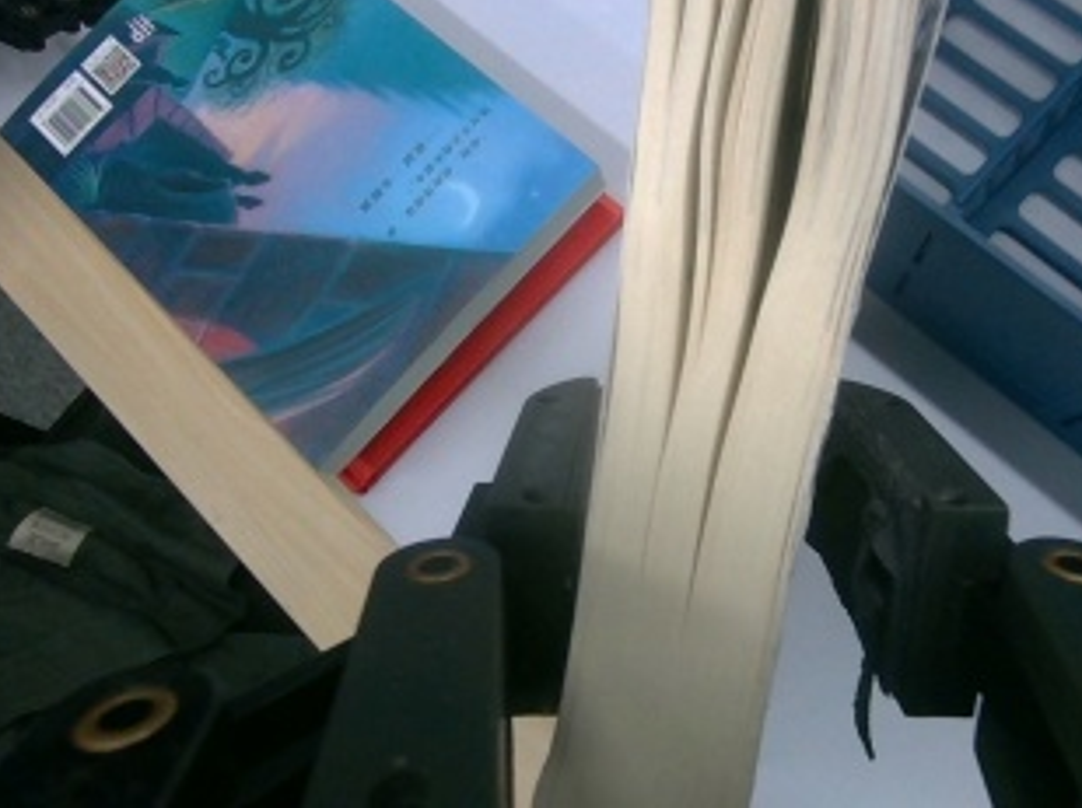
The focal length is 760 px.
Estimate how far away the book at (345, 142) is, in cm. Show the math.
Actual span ≈ 16.6 cm
Endpoints: (173, 314), (446, 42)
Span in pixels = √((446 − 173)² + (314 − 42)²) = 385 px
Depth = focal length × actual span ÷ span in pixels = 760 × 16.6 ÷ 385 = 32.8 cm
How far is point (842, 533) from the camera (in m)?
0.09
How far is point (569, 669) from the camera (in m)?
0.08
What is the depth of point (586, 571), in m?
0.08
